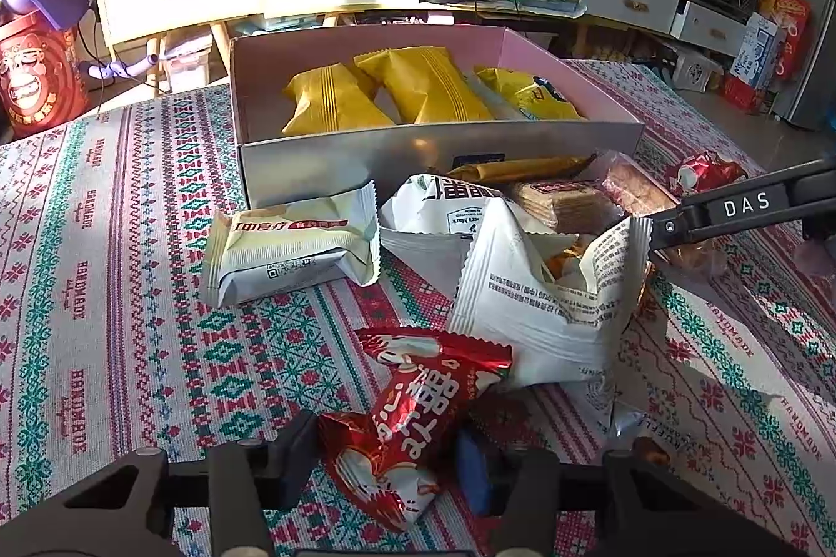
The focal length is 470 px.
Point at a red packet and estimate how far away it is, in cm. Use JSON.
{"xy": [378, 457], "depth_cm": 12.9}
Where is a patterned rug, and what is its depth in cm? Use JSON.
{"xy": [59, 341], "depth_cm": 17.2}
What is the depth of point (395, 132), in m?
0.21
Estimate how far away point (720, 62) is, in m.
1.30
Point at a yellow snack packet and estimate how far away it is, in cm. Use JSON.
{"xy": [427, 88], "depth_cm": 23.9}
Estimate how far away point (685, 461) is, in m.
0.15
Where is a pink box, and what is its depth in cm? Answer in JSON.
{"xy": [284, 170], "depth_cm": 20.8}
